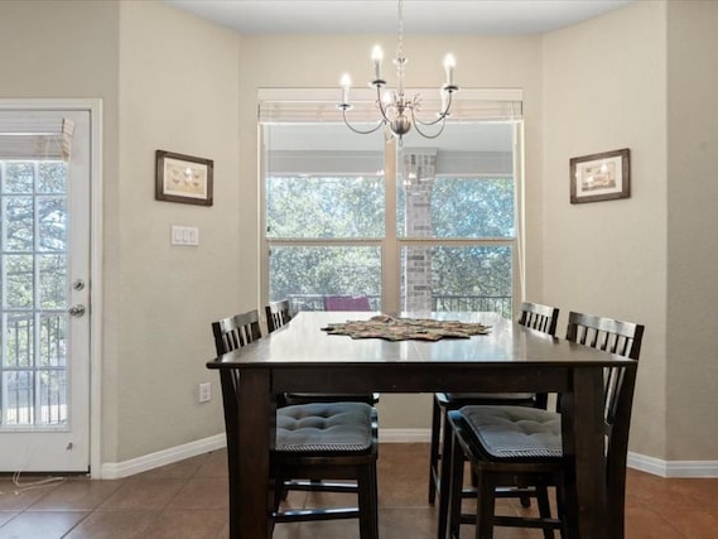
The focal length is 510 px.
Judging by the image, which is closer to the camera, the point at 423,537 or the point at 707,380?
the point at 423,537

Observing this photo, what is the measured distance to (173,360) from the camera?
10.0 feet

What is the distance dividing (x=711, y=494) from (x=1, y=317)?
12.5 feet

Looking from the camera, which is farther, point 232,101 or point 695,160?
point 232,101

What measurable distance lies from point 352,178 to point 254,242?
0.79 meters

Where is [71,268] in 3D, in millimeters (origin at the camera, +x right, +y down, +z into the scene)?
(-1547, -7, 2808)

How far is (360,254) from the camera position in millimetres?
3490

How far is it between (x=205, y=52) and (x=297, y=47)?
588 millimetres

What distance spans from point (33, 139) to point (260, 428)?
7.40ft

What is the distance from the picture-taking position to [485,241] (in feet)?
11.3

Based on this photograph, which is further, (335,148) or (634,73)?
(335,148)

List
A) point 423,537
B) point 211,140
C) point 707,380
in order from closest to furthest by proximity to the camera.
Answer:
point 423,537 < point 707,380 < point 211,140

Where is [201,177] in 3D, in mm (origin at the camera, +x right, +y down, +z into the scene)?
(-969, -568, 3185)

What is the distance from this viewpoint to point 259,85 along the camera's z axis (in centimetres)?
339

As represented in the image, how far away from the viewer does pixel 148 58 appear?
2.93 metres

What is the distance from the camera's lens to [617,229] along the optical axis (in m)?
2.96

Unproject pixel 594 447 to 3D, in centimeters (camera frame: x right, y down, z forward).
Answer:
(68, 51, 144)

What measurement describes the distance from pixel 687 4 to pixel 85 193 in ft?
11.2

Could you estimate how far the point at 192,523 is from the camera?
2.26 meters

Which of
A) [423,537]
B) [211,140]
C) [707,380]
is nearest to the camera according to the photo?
[423,537]

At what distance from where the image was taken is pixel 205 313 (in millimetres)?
3210

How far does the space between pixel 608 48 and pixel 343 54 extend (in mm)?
1642

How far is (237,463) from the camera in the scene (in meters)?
1.58
